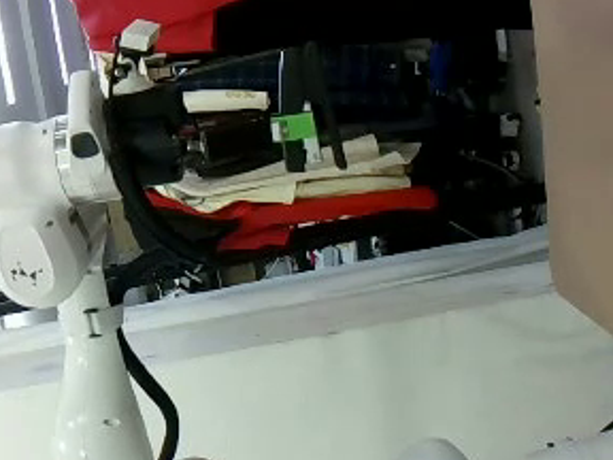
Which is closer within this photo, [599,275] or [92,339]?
[92,339]

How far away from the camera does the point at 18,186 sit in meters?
0.656

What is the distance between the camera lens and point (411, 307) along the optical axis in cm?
206.8

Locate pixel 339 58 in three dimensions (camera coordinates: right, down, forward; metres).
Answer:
(0.087, -0.440, 1.955)

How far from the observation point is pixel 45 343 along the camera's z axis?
2.160m

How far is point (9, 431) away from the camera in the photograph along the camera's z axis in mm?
1850

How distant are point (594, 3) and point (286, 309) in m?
1.504

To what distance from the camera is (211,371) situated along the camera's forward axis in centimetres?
193.7

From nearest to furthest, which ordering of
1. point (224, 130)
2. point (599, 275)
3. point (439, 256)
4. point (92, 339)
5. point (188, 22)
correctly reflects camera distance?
point (224, 130) < point (92, 339) < point (599, 275) < point (188, 22) < point (439, 256)

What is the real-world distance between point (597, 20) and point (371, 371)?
1375 mm

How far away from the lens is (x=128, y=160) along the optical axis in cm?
65.6

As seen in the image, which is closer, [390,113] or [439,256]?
[390,113]

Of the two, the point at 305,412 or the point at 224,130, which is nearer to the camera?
the point at 224,130

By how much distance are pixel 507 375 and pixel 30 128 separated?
67.70 inches

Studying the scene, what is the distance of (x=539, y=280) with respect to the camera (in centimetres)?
214.5

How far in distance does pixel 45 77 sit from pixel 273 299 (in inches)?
164.58

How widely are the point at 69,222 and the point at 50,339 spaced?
5.468 feet

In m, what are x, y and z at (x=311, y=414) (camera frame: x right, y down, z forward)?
(0.016, 0.486, 2.012)

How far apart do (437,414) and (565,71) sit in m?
1.384

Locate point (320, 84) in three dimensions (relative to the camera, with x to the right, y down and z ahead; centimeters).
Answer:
(1.3, -13.4, 70.1)

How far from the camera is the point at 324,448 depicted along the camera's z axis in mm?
2042

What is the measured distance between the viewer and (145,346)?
202.0 centimetres

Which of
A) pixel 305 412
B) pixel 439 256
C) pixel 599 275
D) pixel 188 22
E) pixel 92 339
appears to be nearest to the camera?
pixel 92 339
